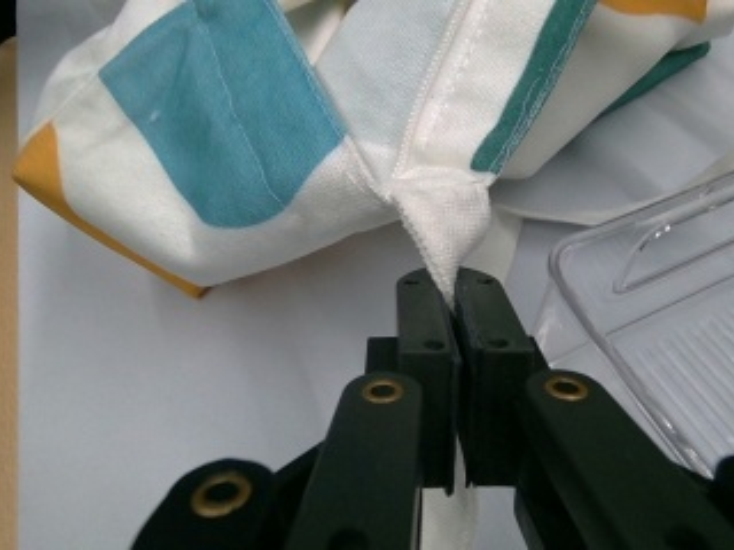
[request] Compute the depth of the spot at (108, 67) in camera coordinates.
[reply] It's about 17.6 centimeters away.
[request] Compute the depth of the spot at (597, 418) in camera coordinates.
[reply] It's about 6.1 centimeters away.
[request] Compute the depth of the spot at (285, 205) in camera coordinates.
[reply] It's about 14.7 centimeters away.
[request] Compute the depth of the spot at (556, 211) in camera coordinates.
[reply] It's about 23.0 centimeters away.
[request] Compute the depth of the spot at (33, 278) in camera coordinates.
[reply] It's about 22.8 centimeters away.
[request] Compute the depth of the spot at (88, 354) in camera coordinates.
[reply] It's about 20.3 centimeters away.
